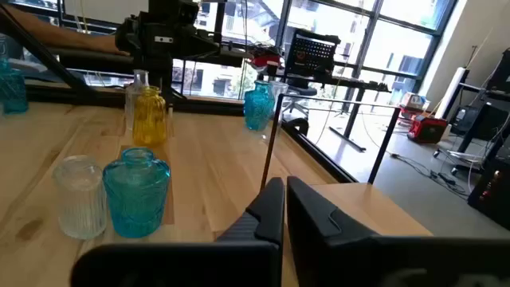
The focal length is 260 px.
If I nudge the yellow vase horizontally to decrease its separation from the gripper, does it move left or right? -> right
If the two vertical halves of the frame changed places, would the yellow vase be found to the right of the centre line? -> yes
